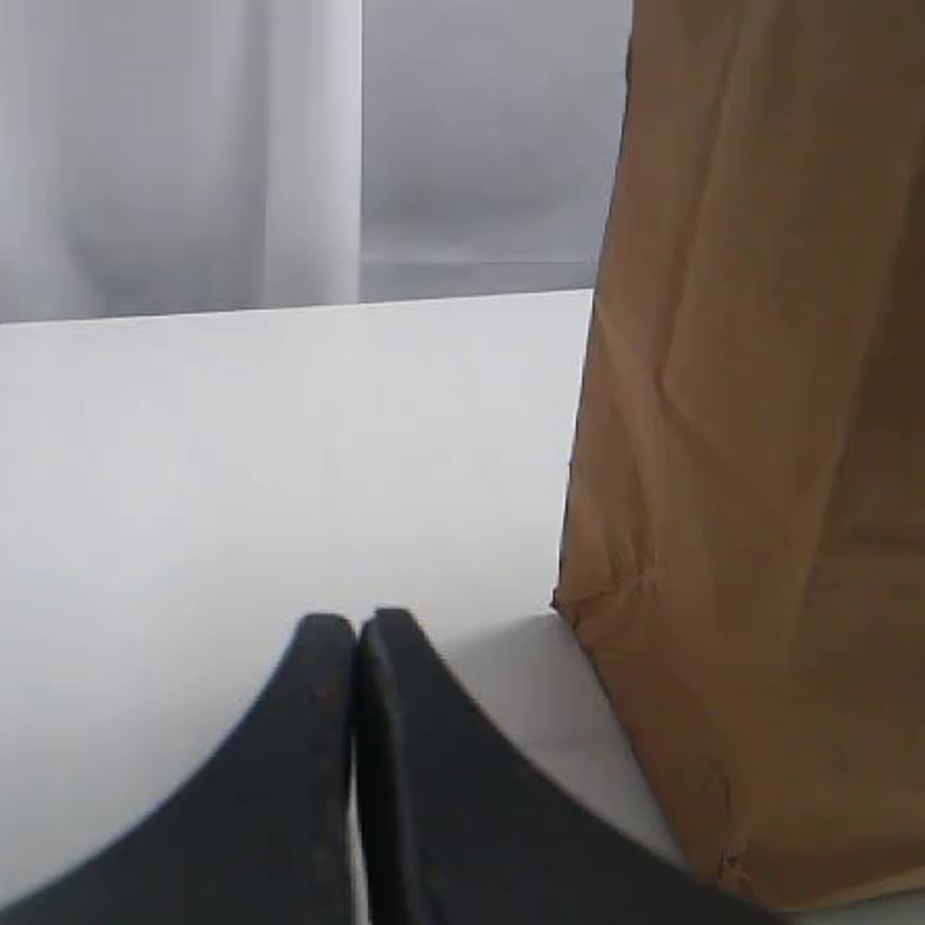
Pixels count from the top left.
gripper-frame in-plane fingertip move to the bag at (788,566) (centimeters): right 10.1, down 3.7
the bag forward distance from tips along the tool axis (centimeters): 11.5
